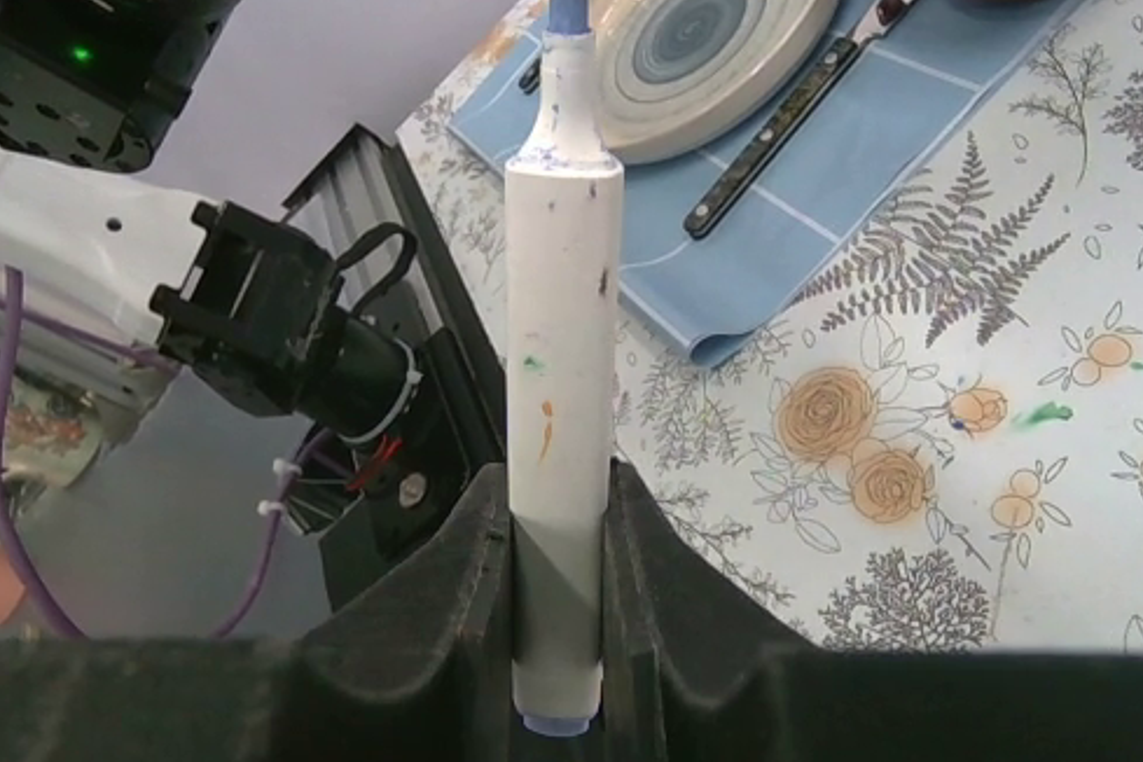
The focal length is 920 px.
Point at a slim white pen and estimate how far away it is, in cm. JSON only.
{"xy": [562, 176], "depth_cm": 9.5}
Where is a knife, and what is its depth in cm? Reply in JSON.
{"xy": [739, 171], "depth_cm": 42.9}
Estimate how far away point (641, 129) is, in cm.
48.5
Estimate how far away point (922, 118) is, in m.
0.384
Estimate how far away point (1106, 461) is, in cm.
27.8
